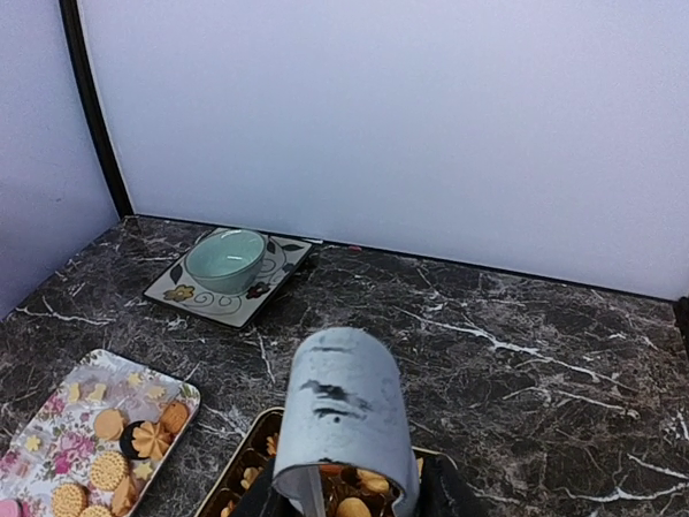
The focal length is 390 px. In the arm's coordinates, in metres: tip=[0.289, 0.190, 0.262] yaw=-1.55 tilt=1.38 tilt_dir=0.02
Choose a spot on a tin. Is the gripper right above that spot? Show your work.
Tin: pixel (224, 485)
Going straight down, the gripper lands at: (358, 473)
Error right in the picture: about -0.118 m
Error up in the picture: about 0.078 m (measured parallel to the ground, though from here the point appears below the landing spot)
Picture right, in the arm's axes = (cos(yaw), sin(yaw)) = (cos(-1.55), sin(-1.55)) = (0.021, -1.000)
Picture up, in the arm's axes = (-sin(yaw), cos(yaw)) = (1.000, 0.021)
Move = error right * picture right + error up * picture up = -0.118 * (0.021, -1.000) + 0.078 * (1.000, 0.021) = (0.076, 0.120) m
New position = tip + move = (0.289, 0.190) + (0.076, 0.120) = (0.365, 0.310) m
Length of the move = sqrt(0.076^2 + 0.120^2) = 0.142 m
Lined up (within 0.02 m)? 0.142 >= 0.02, so no
